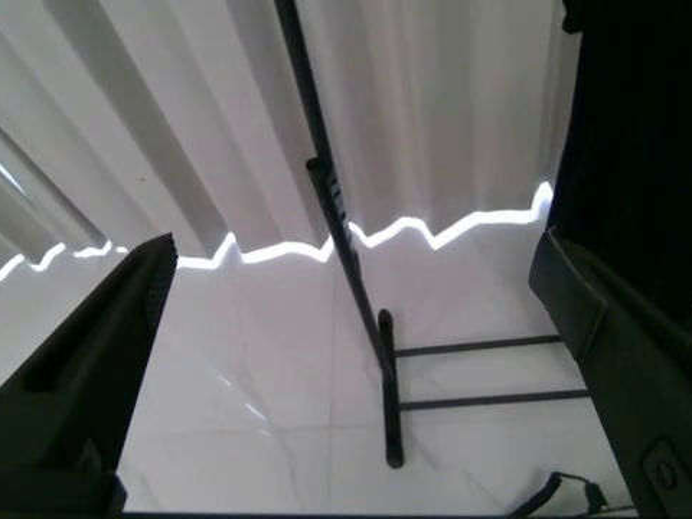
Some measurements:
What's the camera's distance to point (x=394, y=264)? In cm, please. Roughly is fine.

135

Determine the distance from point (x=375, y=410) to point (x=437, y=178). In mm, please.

622

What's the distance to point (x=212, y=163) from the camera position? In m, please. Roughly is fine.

1.23

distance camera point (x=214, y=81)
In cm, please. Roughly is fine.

103

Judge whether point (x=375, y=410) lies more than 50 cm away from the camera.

Yes.

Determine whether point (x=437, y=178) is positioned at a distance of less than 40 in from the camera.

No.

